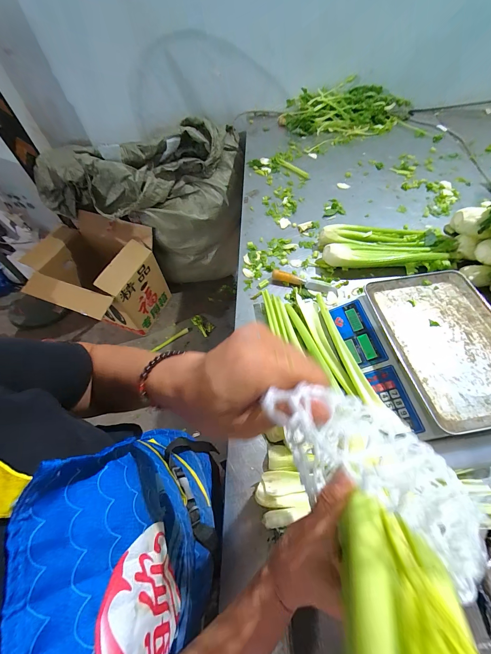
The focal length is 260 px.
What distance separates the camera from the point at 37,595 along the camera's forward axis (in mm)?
142

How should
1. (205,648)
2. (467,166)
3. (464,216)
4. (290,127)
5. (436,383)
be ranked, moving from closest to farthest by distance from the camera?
1. (205,648)
2. (436,383)
3. (464,216)
4. (467,166)
5. (290,127)

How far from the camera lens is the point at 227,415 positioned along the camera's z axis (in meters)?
0.161

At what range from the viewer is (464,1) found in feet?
3.321

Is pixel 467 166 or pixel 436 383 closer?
pixel 436 383

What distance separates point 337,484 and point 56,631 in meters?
0.191

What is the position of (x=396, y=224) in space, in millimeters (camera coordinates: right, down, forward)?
(489, -333, 848)

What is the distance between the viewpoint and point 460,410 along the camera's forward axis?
44.2 cm

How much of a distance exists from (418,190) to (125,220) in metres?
1.261

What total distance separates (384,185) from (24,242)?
206.4 cm

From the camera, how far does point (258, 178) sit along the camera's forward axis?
100.6 cm

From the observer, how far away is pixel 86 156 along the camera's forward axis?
107.5 centimetres

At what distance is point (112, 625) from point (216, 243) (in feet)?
4.637

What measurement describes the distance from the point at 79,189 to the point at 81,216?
0.467 feet

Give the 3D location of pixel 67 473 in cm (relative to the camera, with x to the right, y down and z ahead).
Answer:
(-11.9, 9.9, 17.6)

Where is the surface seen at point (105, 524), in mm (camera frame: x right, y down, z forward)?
(-97, 137, 182)

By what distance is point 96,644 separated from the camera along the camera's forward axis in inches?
5.87

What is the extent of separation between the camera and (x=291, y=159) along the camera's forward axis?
107.7cm

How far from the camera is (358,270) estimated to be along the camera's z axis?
74.7 cm

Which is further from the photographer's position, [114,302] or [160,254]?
[160,254]

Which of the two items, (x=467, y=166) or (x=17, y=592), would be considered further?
(x=467, y=166)

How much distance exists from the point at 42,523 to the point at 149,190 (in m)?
1.301

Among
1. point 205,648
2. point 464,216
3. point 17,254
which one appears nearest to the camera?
point 205,648
